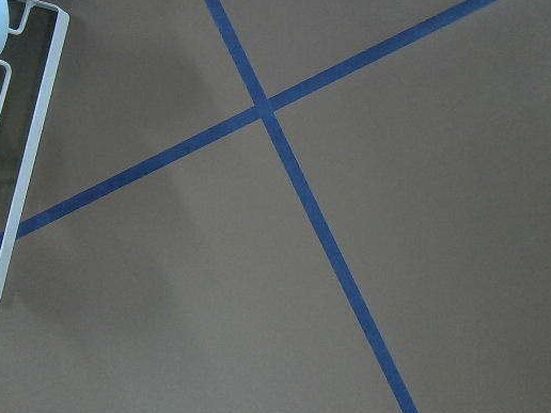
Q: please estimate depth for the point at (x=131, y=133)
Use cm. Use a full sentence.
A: Seen from the camera, the point at (x=131, y=133) lies at a depth of 36.0 cm.
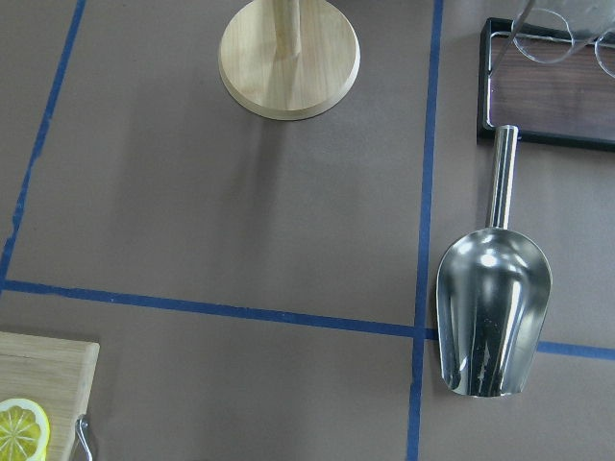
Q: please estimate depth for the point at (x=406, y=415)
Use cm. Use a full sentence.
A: Seen from the camera, the point at (x=406, y=415) lies at a depth of 39.4 cm.
